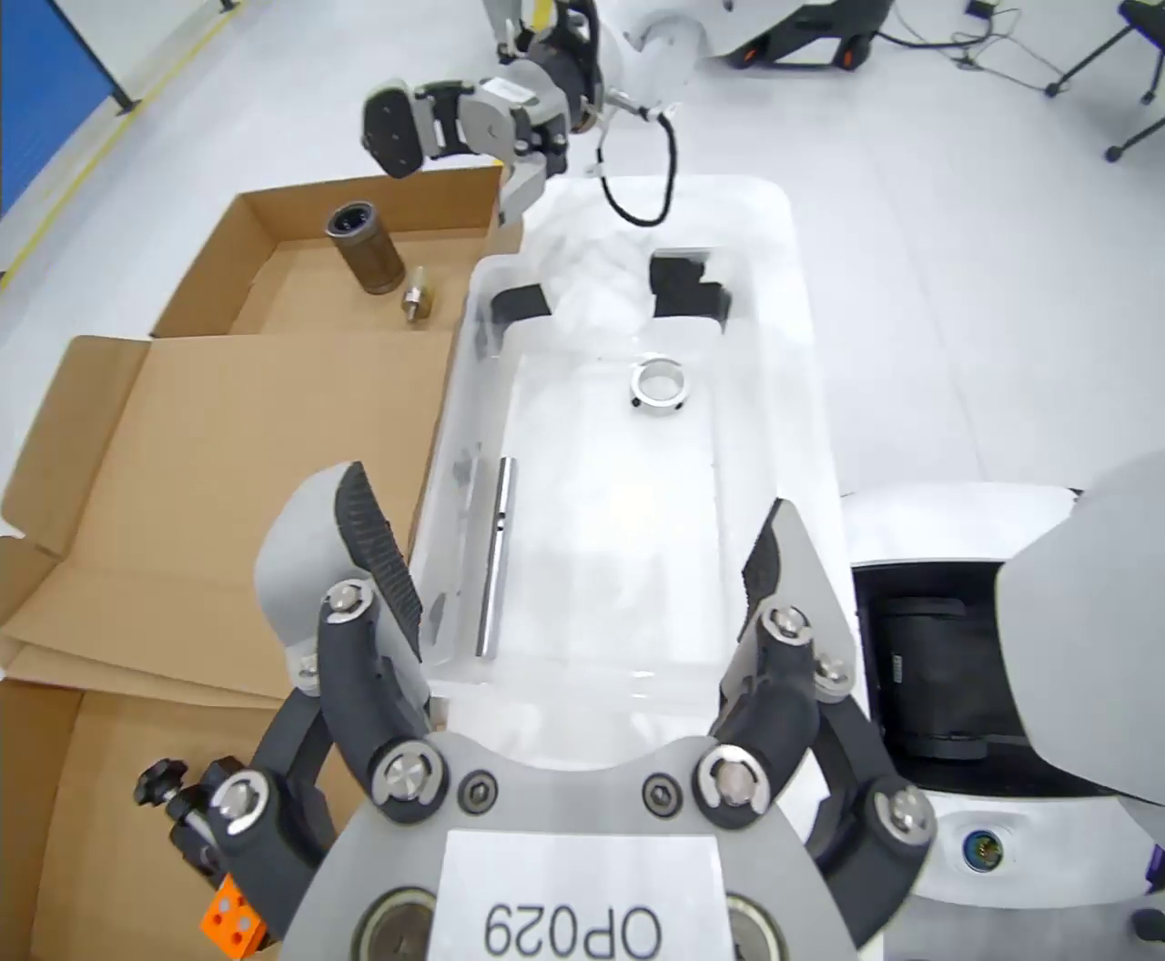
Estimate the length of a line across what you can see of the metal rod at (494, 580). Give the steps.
Real size: about 15.1 cm
Edge pixels: (485, 658), (510, 457)
Size in the image = sqrt((510 - 485)^2 + (658 - 457)^2) = 203 px
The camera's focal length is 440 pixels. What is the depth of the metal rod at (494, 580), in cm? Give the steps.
Distance from the camera = focal length * real size / size in the image = 440 * 15.1 / 203 = 32.7 cm
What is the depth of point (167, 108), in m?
2.132
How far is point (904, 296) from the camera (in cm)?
120.3
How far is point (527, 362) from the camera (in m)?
0.400
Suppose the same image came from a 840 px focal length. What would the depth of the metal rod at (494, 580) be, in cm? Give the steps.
Distance from the camera = focal length * real size / size in the image = 840 * 15.1 / 203 = 62.5 cm
